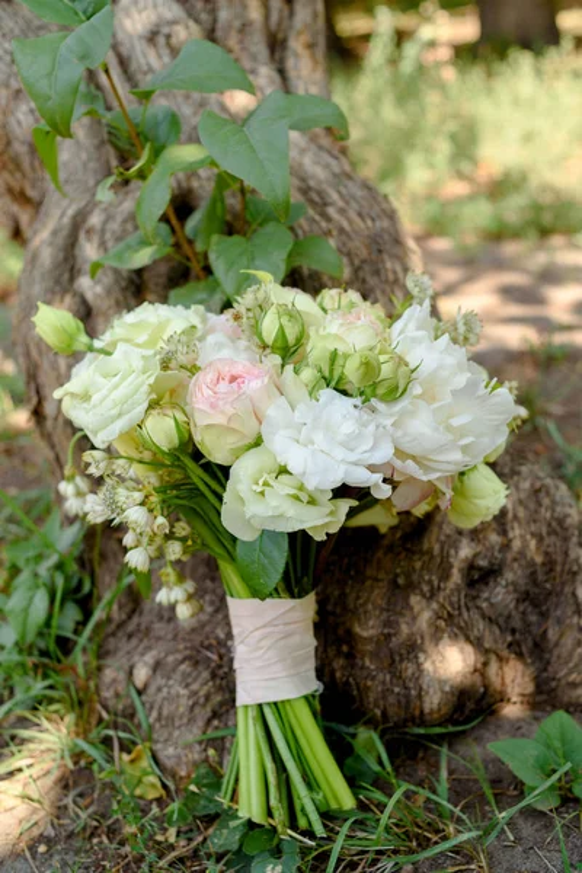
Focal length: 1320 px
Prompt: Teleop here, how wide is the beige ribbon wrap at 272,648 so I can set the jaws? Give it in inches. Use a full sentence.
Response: The width of the beige ribbon wrap at 272,648 is 2.1 inches.

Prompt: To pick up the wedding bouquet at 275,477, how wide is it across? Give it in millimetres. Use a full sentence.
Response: The physical width of the wedding bouquet at 275,477 comes out to 260 millimetres.

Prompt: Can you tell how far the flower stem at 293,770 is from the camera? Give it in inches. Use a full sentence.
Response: The camera is separated from the flower stem at 293,770 by 33.1 inches.

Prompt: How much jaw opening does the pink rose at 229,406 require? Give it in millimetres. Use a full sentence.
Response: The width of the pink rose at 229,406 is 60 millimetres.

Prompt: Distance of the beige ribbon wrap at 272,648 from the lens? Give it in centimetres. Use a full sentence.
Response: The beige ribbon wrap at 272,648 has a depth from the camera of 85.6 centimetres.

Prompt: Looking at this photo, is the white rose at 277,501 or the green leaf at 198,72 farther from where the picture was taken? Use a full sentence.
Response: As for the white rose at 277,501 and the green leaf at 198,72, the farther away is the green leaf.

